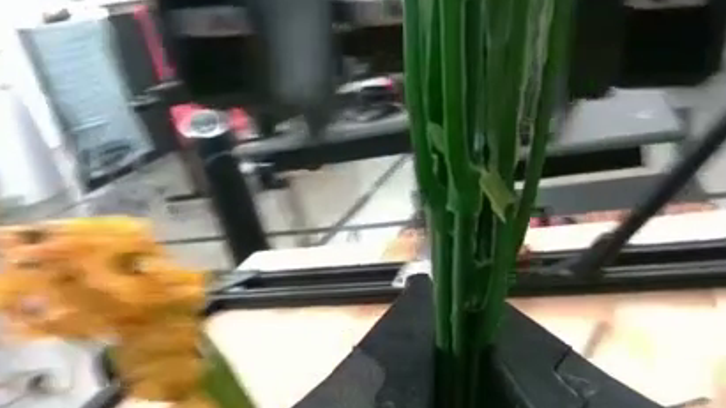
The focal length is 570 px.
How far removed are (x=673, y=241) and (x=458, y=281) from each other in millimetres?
655

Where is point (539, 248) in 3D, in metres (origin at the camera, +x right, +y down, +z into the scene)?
(0.229, 0.057, 0.728)

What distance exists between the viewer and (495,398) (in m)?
0.07

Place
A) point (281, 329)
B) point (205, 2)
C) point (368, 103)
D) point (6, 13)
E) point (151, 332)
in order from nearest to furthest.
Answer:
point (205, 2)
point (151, 332)
point (281, 329)
point (368, 103)
point (6, 13)

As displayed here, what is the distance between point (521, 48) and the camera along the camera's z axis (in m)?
0.07

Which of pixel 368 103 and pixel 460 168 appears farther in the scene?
pixel 368 103

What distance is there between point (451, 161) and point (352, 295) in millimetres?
683

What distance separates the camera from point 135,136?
546.8cm

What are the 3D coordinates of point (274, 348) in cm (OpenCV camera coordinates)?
(-10.4, 17.3, 68.9)

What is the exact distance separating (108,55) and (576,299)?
5463mm

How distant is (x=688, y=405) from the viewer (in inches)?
17.15

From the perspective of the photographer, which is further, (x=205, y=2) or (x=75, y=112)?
(x=75, y=112)

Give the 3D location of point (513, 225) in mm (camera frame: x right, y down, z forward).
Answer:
(20, 3, 76)

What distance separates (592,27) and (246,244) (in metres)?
1.65

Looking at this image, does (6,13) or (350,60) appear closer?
(350,60)

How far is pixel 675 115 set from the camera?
3.006 ft

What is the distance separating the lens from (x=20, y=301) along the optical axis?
221 millimetres

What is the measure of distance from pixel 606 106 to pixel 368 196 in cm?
270.1

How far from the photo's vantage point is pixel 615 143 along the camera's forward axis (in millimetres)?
885

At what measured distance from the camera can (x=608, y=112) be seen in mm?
1028

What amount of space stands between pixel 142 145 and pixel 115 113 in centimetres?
36.4

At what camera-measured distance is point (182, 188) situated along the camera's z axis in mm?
5043

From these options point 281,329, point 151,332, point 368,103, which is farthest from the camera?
point 368,103
